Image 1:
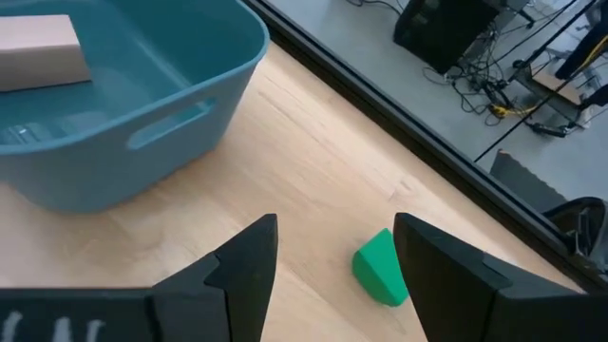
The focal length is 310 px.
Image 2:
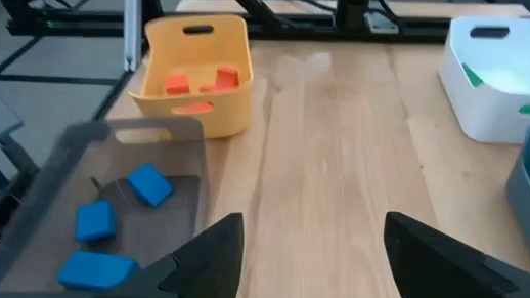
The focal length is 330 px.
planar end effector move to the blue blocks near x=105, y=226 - left: 175 mm, down: 105 mm
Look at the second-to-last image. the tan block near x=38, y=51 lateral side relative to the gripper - left
